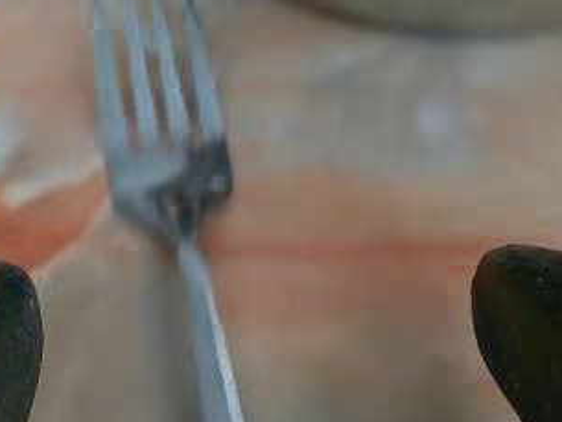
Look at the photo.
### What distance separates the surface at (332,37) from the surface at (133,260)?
63 mm

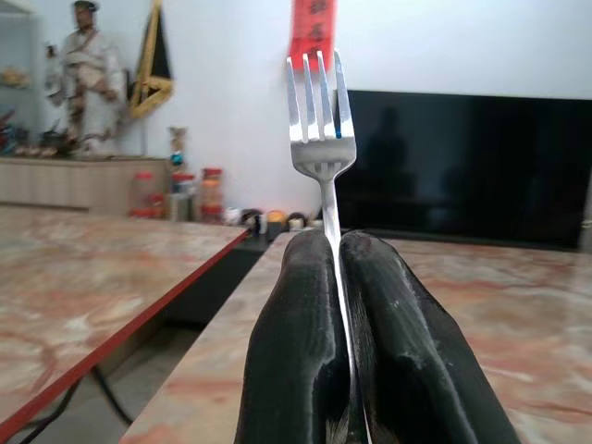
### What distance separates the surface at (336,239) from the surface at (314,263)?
27 mm

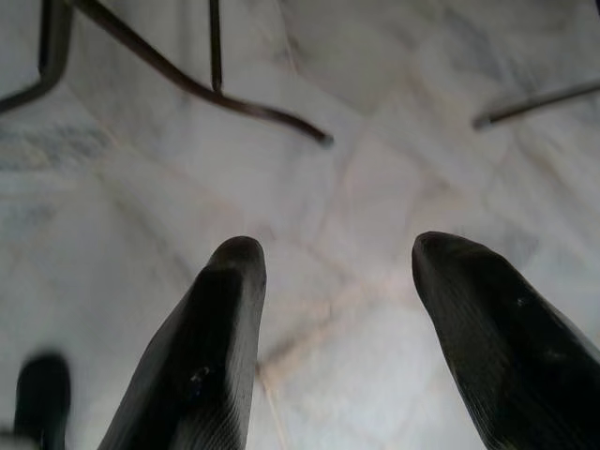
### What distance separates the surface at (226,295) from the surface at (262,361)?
589 mm

